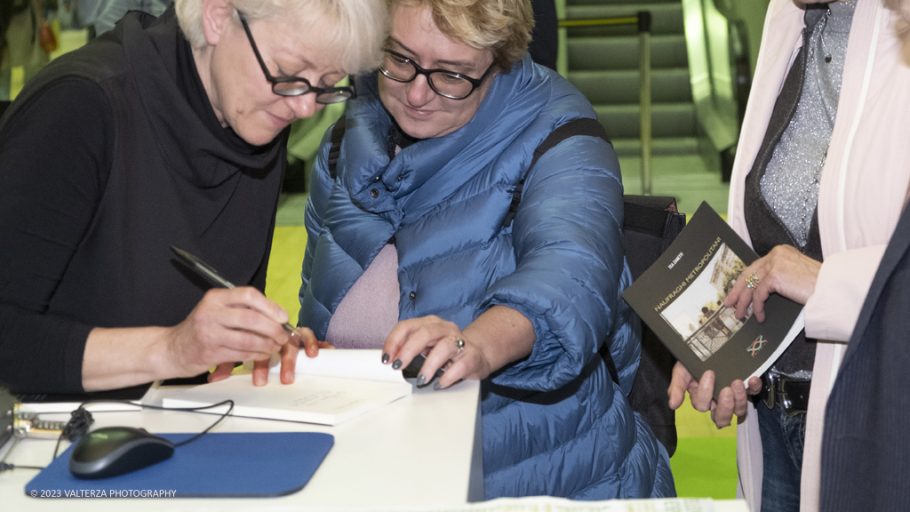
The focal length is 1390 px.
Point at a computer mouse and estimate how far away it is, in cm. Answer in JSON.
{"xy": [116, 452], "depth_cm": 115.1}
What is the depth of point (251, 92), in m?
1.44
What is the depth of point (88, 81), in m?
1.34
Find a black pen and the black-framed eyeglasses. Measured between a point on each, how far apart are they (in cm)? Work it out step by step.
Black pen: pixel (217, 278), depth ≈ 134.6 cm
Black-framed eyeglasses: pixel (295, 82), depth ≈ 143.7 cm
Offset across the image ≈ 20.5 cm
Depth offset = 143.7 - 134.6 = 9.1 cm
Straight-line distance = √(offset across the image² + depth offset²) = √(20.5² + 9.1²) = 22.4 cm
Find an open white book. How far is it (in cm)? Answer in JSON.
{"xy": [309, 392], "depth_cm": 133.2}
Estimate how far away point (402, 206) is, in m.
1.58
